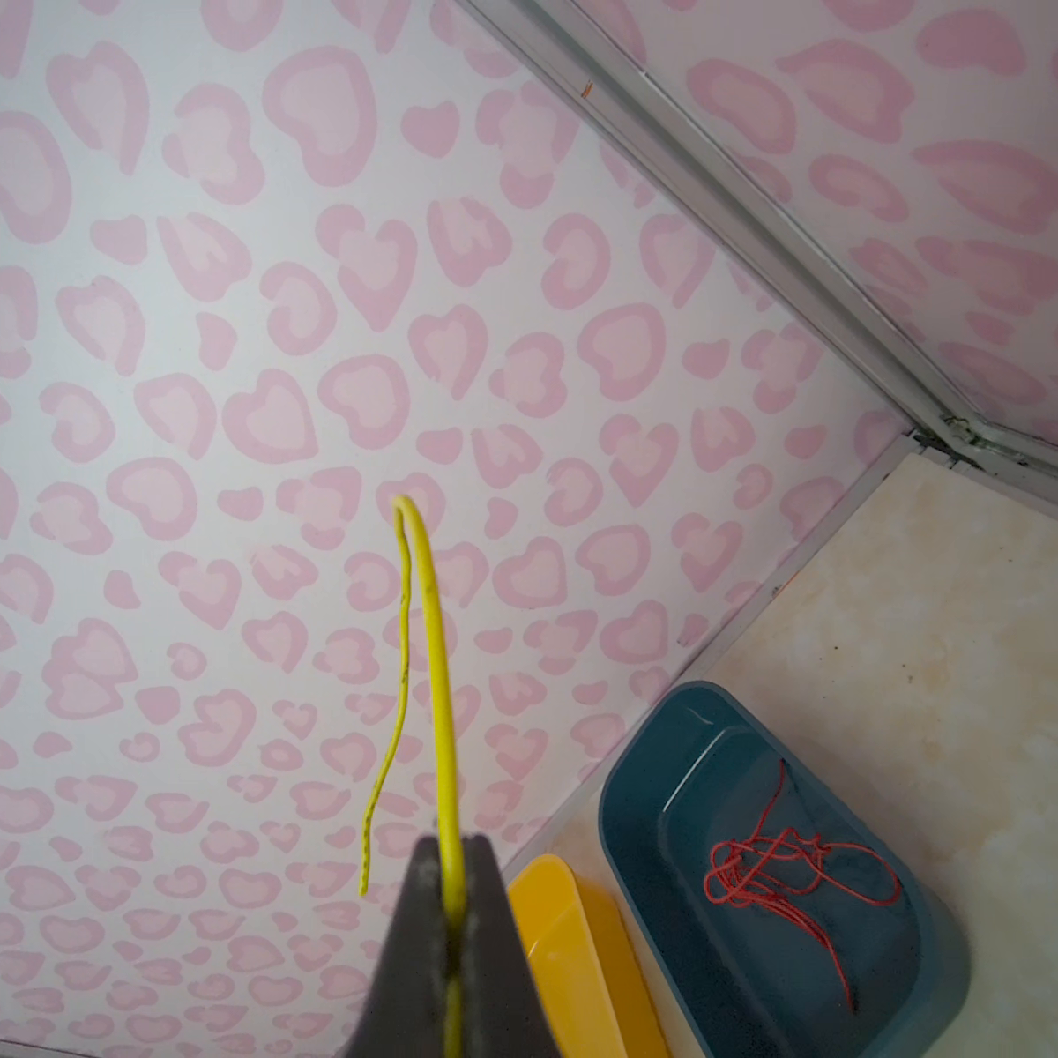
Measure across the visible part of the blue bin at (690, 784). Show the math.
True size ≈ 16.7 cm
Opposite edges: (675, 995), (852, 814)
Apparent size = √((852 − 675)² + (995 − 814)²) = 253 px
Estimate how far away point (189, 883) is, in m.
0.693
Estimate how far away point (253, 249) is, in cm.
42.0
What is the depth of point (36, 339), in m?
0.438
